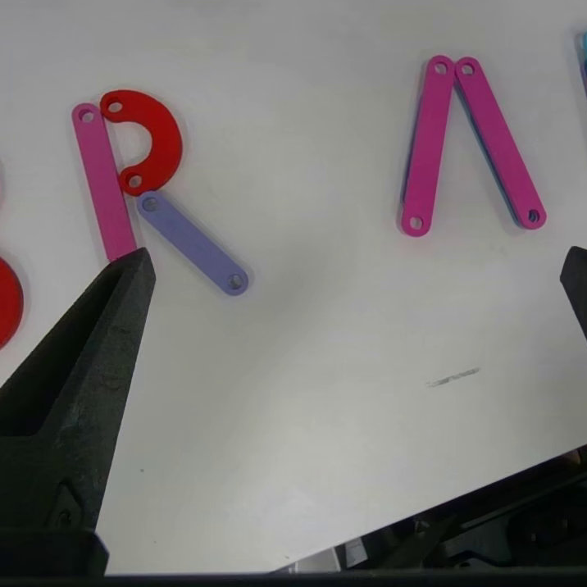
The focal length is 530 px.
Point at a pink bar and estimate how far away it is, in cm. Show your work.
Position in the image: (497, 138)
Edges: (461, 59), (536, 228)
Apparent size = √((536 - 461)² + (228 - 59)²) = 185 px
Real size ≈ 13.2 cm
Depth = focal length · real size / apparent size = 530 · 13.2 / 185 = 37.8 cm
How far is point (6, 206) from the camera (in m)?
0.324
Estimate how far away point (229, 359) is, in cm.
33.3
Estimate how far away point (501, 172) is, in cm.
36.8
